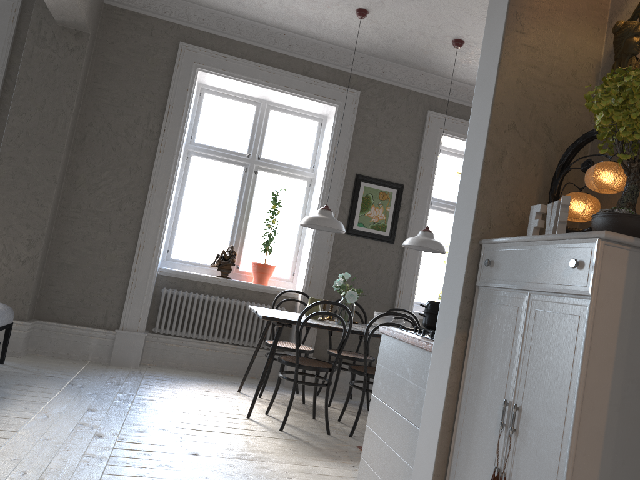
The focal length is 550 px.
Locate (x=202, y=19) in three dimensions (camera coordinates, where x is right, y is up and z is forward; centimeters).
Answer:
(-132, 205, 515)

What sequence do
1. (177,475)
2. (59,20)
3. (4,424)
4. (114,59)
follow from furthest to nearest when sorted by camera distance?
1. (114,59)
2. (59,20)
3. (4,424)
4. (177,475)

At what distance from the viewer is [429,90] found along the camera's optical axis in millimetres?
5763

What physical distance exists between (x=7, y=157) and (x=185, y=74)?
5.41 feet

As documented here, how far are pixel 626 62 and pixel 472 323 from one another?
1.16 meters

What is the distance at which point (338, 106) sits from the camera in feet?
18.0

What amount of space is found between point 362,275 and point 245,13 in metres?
2.68

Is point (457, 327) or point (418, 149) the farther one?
point (418, 149)

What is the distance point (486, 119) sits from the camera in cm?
216

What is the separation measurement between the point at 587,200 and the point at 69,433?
2.79 m

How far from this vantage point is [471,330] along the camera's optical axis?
205 cm

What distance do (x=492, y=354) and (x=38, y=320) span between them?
4210mm

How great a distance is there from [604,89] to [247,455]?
2558mm

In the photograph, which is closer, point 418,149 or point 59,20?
point 59,20

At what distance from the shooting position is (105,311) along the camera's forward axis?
4870mm

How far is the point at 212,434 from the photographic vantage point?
340cm

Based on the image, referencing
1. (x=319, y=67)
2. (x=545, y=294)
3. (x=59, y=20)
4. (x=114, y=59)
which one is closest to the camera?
(x=545, y=294)

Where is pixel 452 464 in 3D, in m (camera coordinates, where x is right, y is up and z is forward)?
(0.39, -0.81, 2.00)

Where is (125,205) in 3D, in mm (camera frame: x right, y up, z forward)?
(-1952, 310, 4944)

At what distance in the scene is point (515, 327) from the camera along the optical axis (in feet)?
5.86

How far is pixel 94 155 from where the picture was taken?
4.89 metres

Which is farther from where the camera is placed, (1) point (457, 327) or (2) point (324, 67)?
(2) point (324, 67)

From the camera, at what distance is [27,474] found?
236 centimetres
